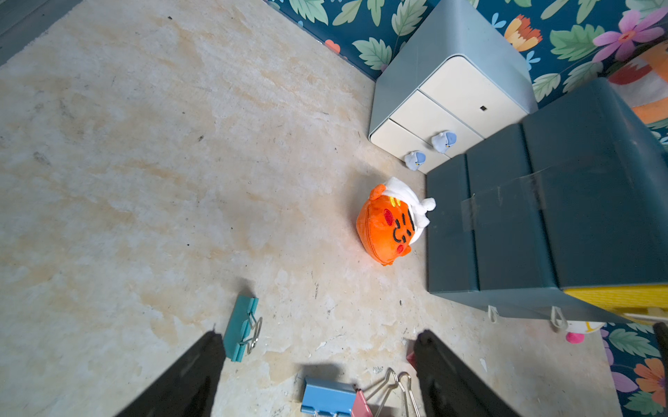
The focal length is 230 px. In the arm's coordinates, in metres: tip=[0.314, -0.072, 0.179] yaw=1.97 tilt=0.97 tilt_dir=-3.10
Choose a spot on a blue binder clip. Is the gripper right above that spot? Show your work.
Blue binder clip: at (244, 323)
Spot straight below the gripper: (251, 329)
Offset right in the picture ≈ -0.006 m
Offset up in the picture ≈ 0.005 m
Picture right, in the arm's axes = (cos(yaw), sin(yaw)) = (cos(1.97), sin(1.97)) = (-0.389, 0.921)
Picture up, in the arm's axes = (-sin(yaw), cos(yaw)) = (-0.921, -0.389)
Move = offset right * picture right + offset up * picture up = -0.006 * (-0.389, 0.921) + 0.005 * (-0.921, -0.389) = (-0.002, -0.007) m
New position = tip + move = (0.314, -0.072) + (-0.002, -0.007) = (0.312, -0.079) m
Distance to move = sqrt((-0.002)^2 + (-0.007)^2) = 0.007 m
Lined up (within 0.02 m)? 0.007 < 0.02, so yes
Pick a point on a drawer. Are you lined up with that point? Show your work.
Drawer: at (421, 116)
Spot straight below the gripper: (251, 329)
Offset right in the picture ≈ 0.193 m
Offset up in the picture ≈ 0.257 m
Picture right, in the arm's axes = (cos(yaw), sin(yaw)) = (cos(1.97), sin(1.97)) = (-0.389, 0.921)
Picture up, in the arm's axes = (-sin(yaw), cos(yaw)) = (-0.921, -0.389)
Move = offset right * picture right + offset up * picture up = 0.193 * (-0.389, 0.921) + 0.257 * (-0.921, -0.389) = (-0.312, 0.078) m
New position = tip + move = (0.314, -0.072) + (-0.312, 0.078) = (0.002, 0.006) m
Distance to move = sqrt((-0.312)^2 + 0.078^2) = 0.322 m
Lined up (within 0.02 m)? 0.322 >= 0.02, so no
